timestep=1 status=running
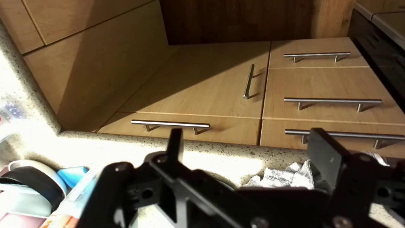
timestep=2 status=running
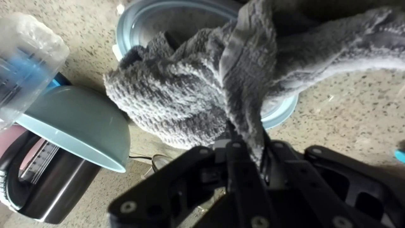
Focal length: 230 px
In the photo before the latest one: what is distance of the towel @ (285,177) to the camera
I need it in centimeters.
40.4 centimetres
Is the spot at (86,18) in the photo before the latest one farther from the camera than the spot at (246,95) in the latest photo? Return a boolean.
True
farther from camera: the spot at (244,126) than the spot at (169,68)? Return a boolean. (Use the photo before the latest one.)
False
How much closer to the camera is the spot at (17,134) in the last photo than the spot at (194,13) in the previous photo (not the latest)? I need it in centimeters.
70.4 centimetres
